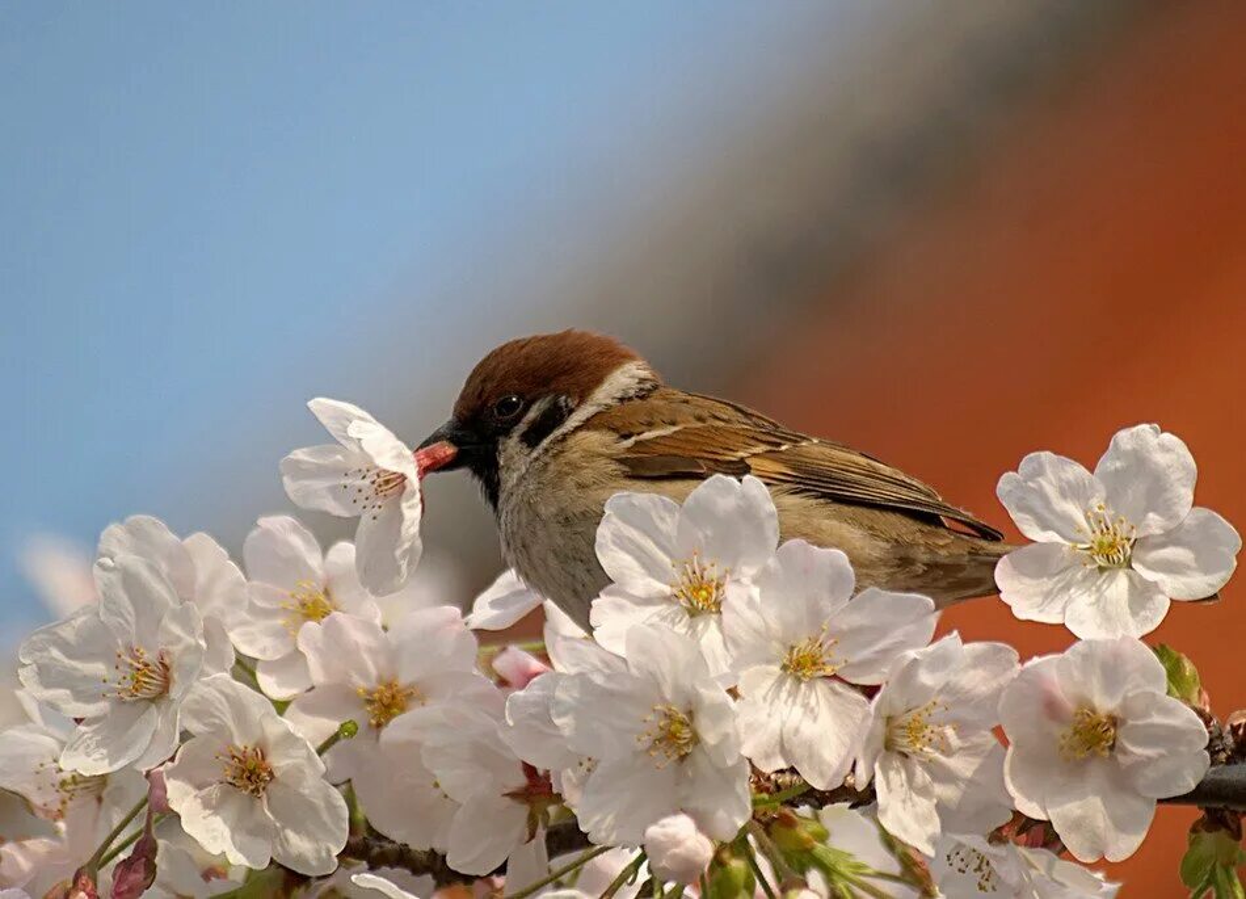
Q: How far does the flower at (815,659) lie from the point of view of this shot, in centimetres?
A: 33.0
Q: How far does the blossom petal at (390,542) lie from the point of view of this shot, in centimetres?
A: 36.1
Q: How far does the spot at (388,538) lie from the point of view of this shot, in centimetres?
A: 36.1
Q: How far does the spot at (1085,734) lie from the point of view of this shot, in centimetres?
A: 33.4
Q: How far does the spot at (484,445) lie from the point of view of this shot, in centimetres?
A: 48.6
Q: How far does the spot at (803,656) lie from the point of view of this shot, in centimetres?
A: 33.1
